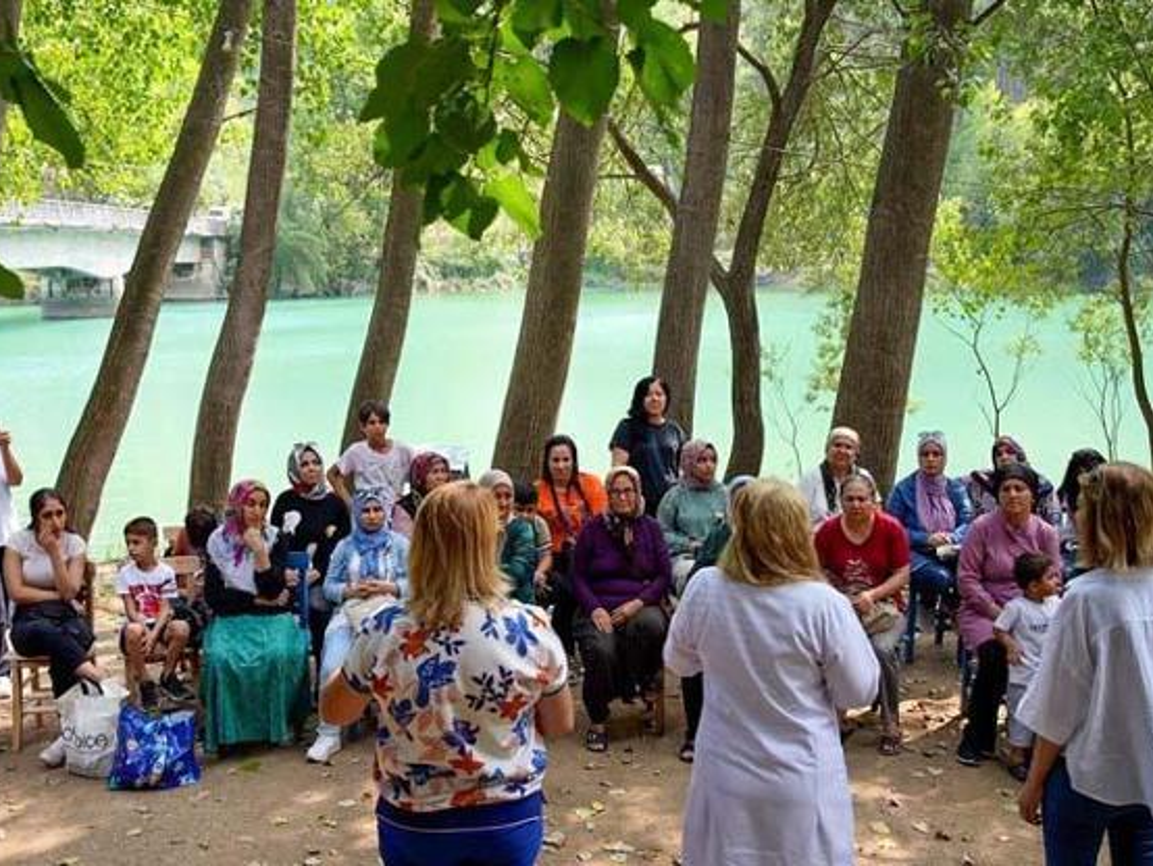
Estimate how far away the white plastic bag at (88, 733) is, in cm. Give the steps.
Edges: (106, 677), (89, 777)
True span ~ 40.6 cm
Apparent span = sqrt((106 - 89)**2 + (777 - 677)**2) = 101 px
Focal length ~ 1260 px
Distance from the camera = focal length * true span / apparent span = 1260 * 40.6 / 101 = 506.5 cm
